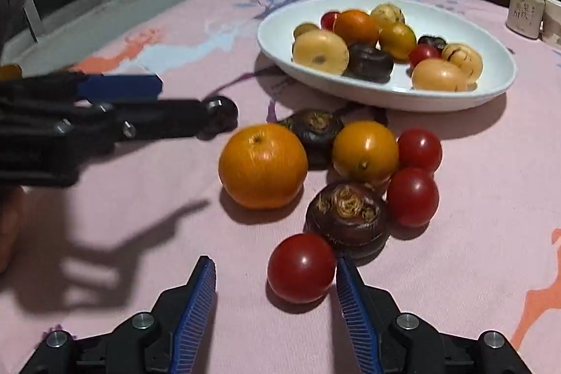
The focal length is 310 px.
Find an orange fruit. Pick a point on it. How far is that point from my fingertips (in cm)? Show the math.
Where the fingertips would meet: at (279, 270), depth ≈ 12.9 cm
Orange fruit: at (262, 167), depth ≈ 14.2 cm
Forward = object depth - fingertip depth = 14.2 - 12.9 = 1.3 cm
Right of the fingertips ≈ -0.8 cm
Down from the fingertips ≈ -4.6 cm
Straight-line distance = √(forward² + right² + down²) = √(1.3² + (-0.8)² + (-4.6)²) = 4.8 cm
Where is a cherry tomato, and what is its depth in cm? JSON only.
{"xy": [301, 269], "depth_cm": 11.8}
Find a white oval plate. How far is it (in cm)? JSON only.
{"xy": [427, 20], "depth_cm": 30.5}
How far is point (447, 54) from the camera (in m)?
0.21
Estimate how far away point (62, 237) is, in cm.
16.8
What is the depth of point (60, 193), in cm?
19.8
